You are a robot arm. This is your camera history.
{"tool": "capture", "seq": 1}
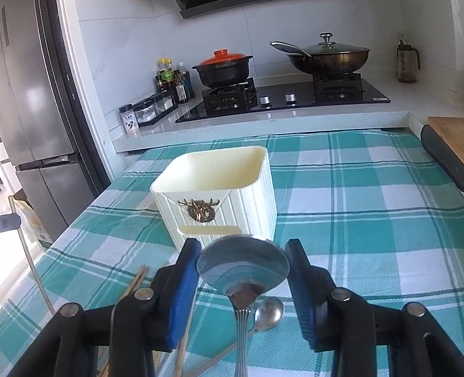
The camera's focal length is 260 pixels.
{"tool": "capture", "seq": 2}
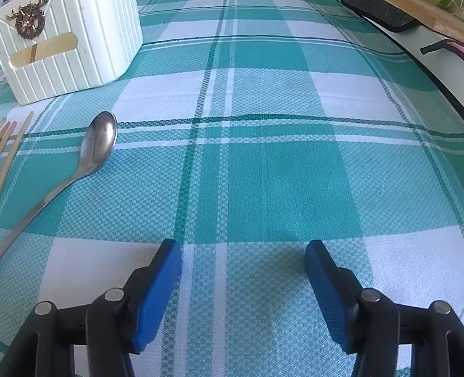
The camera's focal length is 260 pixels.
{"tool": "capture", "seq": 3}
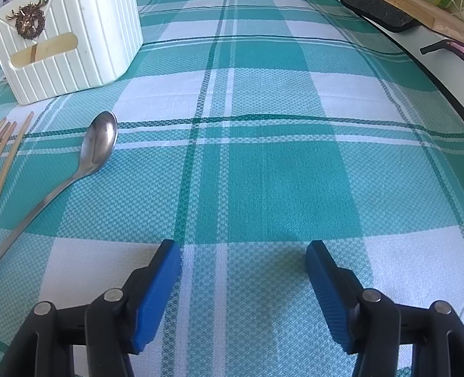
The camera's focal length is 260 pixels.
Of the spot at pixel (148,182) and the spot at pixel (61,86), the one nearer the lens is the spot at pixel (148,182).
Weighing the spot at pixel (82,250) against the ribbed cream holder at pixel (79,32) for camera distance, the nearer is the spot at pixel (82,250).
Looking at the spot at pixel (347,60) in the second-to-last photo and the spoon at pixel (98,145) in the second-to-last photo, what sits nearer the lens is the spoon at pixel (98,145) in the second-to-last photo.
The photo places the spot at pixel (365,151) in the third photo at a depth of 0.162 m.
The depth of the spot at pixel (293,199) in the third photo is 0.141 m.
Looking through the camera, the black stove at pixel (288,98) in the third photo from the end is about 0.811 m away.
